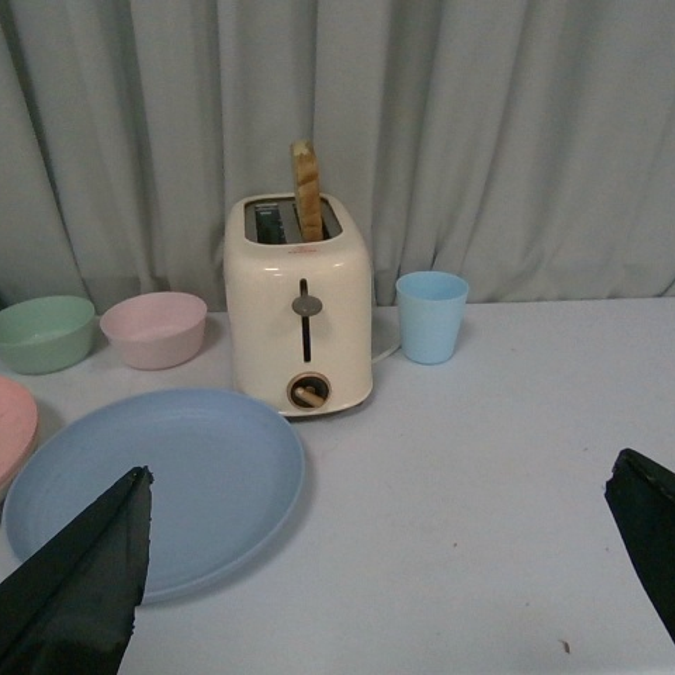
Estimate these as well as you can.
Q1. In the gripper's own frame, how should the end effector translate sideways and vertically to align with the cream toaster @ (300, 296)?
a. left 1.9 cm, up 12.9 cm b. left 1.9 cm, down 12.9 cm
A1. b.

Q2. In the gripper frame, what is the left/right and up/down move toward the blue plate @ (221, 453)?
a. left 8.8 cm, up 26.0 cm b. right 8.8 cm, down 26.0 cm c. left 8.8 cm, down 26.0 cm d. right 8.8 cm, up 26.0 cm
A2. c.

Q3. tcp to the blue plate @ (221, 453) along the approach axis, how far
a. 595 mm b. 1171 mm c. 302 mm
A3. c.

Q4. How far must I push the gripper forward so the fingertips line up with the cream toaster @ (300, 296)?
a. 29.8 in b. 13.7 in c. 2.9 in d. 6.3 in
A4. b.

